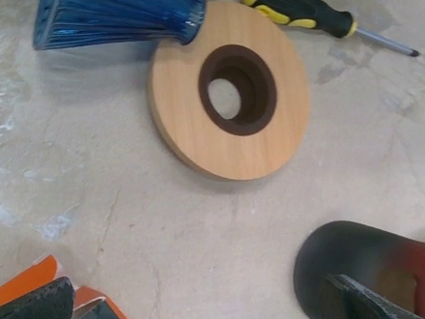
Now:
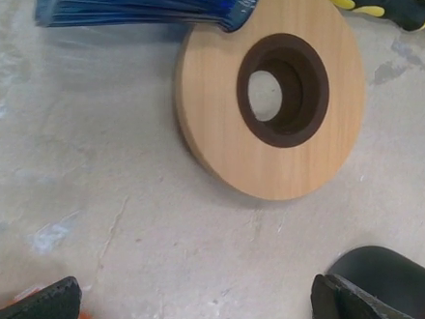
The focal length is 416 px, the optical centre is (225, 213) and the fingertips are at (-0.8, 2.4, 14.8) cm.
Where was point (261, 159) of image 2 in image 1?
[227, 147]
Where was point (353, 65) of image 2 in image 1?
[294, 67]
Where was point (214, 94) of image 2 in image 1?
[181, 97]
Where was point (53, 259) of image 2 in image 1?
[61, 245]
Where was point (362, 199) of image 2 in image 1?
[324, 181]
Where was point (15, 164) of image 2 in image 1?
[23, 167]
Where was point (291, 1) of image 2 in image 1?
[234, 19]
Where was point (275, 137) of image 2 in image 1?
[236, 128]
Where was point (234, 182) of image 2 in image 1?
[207, 167]
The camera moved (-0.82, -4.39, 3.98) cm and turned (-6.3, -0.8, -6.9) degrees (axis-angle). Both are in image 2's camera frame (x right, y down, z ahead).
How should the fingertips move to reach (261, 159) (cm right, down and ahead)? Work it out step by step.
Same point in image 1: (227, 147)
Lens distortion: small
With the camera's turn undone = (227, 147) rotated by (6.3, 0.8, 6.9) degrees = (244, 100)
Disparity in y = 100 - 159 = -59 px
Pixels from centre = 100 - 213 = -113 px
Depth = (focal length · move down - pixels from centre · move ahead) / disparity = (416 · (-4.39) - (-113) · 3.98) / (-59) = (-1826.24 - (-449.74)) / (-59) = -1376.5 / (-59) = 23.3 cm
Right of the camera = (x - centre x) · depth / focal length = (261 - 225) · 23.3 / 416 = 2.0 cm
Down from the camera = (y - centre y) · depth / focal length = (159 - 213) · 23.3 / 416 = -3.0 cm
Offset = (right, down, depth) - fingertips = (2.0, -3.0, 23.3) - (-0.8, 2.4, 14.8) = (2.8, -5.4, 8.5) cm
Between the fingers? no
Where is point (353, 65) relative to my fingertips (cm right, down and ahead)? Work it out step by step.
Same point in image 1: (294, 67)
Lens distortion: small
With the camera's turn undone = (294, 67) rotated by (6.3, 0.8, 6.9) degrees = (324, 23)
Disparity in y = 23 - 65 = -42 px
Pixels from centre = 23 - 213 = -190 px
Depth = (focal length · move down - pixels from centre · move ahead) / disparity = (416 · (-4.39) - (-190) · 3.98) / (-42) = (-1826.24 - (-756.2)) / (-42) = -1070.04 / (-42) = 25.5 cm
Right of the camera = (x - centre x) · depth / focal length = (353 - 225) · 25.5 / 416 = 7.8 cm
Down from the camera = (y - centre y) · depth / focal length = (65 - 213) · 25.5 / 416 = -9.1 cm
Offset = (right, down, depth) - fingertips = (7.8, -9.1, 25.5) - (-0.8, 2.4, 14.8) = (8.6, -11.5, 10.7) cm
Between the fingers? no
